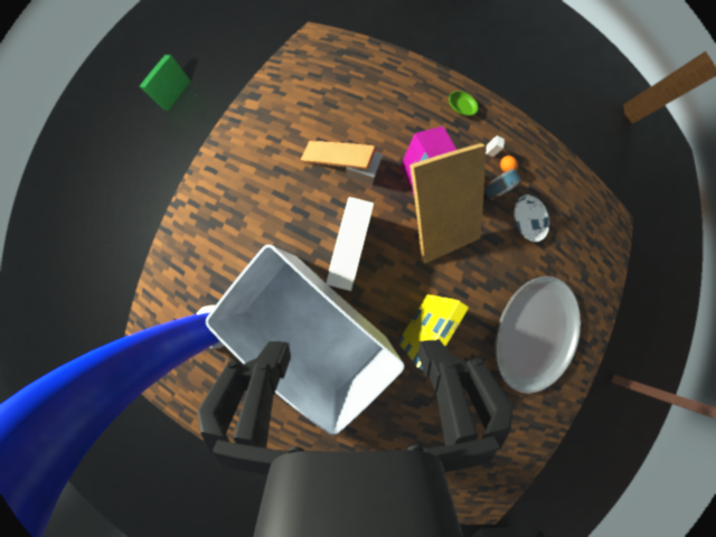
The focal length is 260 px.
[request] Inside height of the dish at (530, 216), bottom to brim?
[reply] 1.9 centimeters
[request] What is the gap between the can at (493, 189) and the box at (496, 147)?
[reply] 5.4 centimeters
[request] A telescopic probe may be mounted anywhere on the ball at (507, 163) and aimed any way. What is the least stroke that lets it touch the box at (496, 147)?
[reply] 1.8 centimeters
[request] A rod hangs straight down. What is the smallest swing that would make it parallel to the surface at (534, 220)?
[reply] 89°
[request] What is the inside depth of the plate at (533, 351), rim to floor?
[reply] 2.6 centimeters
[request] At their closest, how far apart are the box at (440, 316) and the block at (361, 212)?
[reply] 13.6 centimeters
